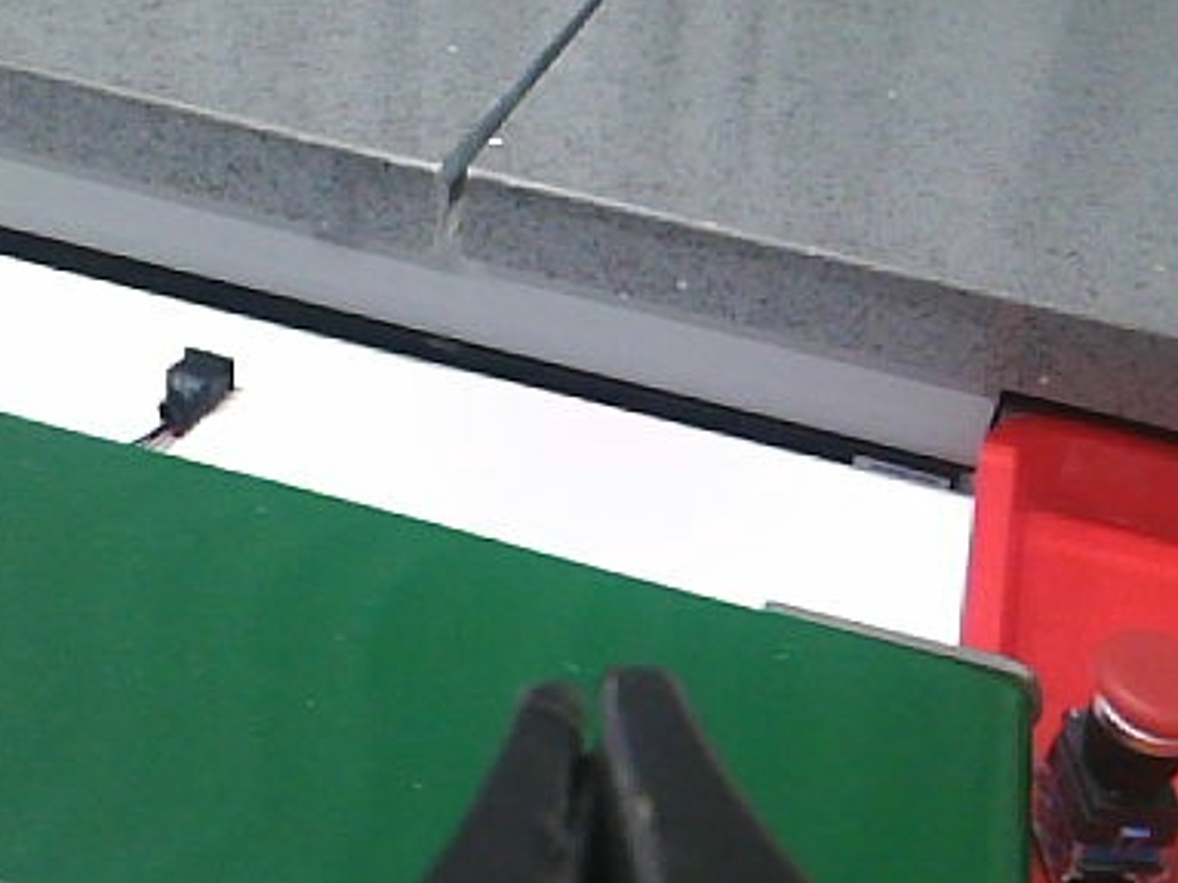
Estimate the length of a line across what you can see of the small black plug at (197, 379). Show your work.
True size ≈ 3.4 cm
Edges: (160, 417), (219, 359)
Size in the image = √((219 - 160)² + (417 - 359)²) = 83 px
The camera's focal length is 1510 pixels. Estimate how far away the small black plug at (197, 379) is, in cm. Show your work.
Distance from the camera = focal length · true size / size in the image = 1510 · 3.4 / 83 = 61.9 cm
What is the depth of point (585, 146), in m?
0.607
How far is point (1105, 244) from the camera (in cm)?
58.8
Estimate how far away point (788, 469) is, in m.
0.604
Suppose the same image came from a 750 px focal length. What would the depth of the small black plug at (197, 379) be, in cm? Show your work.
Distance from the camera = focal length · true size / size in the image = 750 · 3.4 / 83 = 30.7 cm
